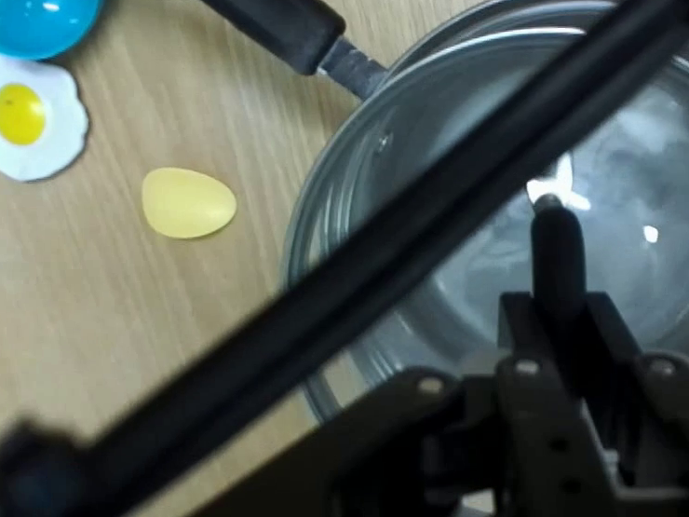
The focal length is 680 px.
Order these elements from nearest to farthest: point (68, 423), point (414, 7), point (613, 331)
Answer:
point (613, 331) → point (414, 7) → point (68, 423)

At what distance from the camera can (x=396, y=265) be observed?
11.8 centimetres

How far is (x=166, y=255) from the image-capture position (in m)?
0.371

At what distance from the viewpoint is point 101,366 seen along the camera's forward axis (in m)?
0.395

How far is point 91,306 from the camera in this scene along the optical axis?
15.27 inches

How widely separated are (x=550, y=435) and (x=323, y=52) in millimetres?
168

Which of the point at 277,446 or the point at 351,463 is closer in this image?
the point at 351,463

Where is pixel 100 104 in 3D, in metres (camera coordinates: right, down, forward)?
(-0.121, -0.077, 0.362)

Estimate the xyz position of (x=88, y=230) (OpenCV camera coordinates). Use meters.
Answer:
(-0.133, -0.015, 0.379)

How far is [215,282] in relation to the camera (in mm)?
367

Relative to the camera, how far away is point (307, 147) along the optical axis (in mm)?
340

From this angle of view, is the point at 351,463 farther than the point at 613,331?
No

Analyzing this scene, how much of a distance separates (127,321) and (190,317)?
1.44 inches

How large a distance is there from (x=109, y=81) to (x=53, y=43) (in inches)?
1.22

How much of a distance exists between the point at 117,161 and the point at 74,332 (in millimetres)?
99

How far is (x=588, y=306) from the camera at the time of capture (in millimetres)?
154

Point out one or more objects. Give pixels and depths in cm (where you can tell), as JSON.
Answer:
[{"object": "toy fried egg", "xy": [23, 116], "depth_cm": 36.6}, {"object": "black cable", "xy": [404, 214]}]

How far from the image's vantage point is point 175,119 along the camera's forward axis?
35.4cm
